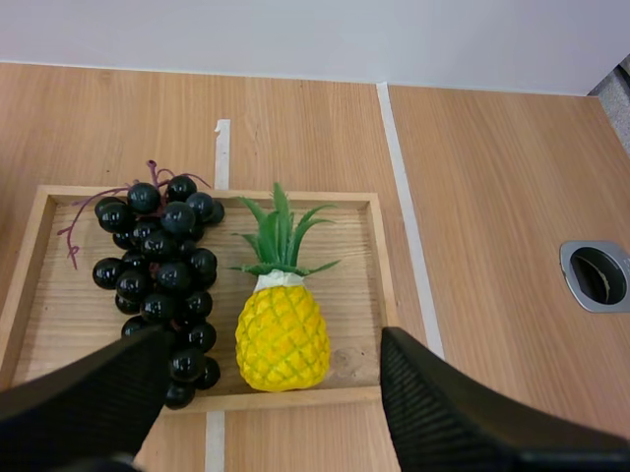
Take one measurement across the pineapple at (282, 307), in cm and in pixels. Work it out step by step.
Real size ≈ 11.1 cm
Endpoints: (277, 390), (290, 210)
Size in pixels = √((290 − 277)² + (390 − 210)²) = 180 px
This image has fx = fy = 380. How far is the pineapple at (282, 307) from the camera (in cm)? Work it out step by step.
Distance = focal length × real size ÷ size in pixels = 380 × 11.1 ÷ 180 = 23.4 cm
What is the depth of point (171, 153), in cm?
33.7
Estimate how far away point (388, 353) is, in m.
0.109
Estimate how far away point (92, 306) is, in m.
0.266
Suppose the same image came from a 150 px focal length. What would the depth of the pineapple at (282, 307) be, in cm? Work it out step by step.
Distance = focal length × real size ÷ size in pixels = 150 × 11.1 ÷ 180 = 9.2 cm
